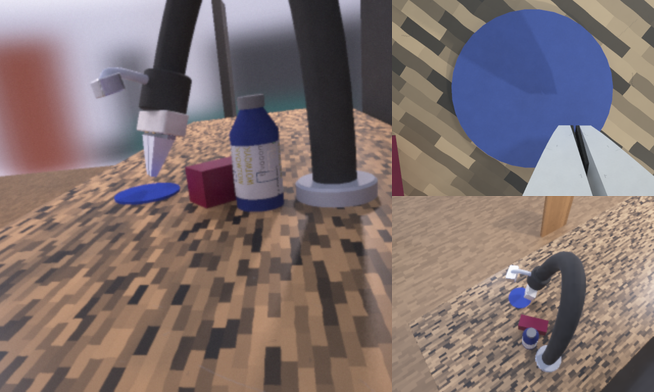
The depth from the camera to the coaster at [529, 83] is 14 centimeters.
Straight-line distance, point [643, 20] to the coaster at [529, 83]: 8 centimeters.
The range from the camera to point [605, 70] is 14 centimeters.
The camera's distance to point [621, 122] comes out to 15 centimeters.
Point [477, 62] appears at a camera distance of 14 centimeters.
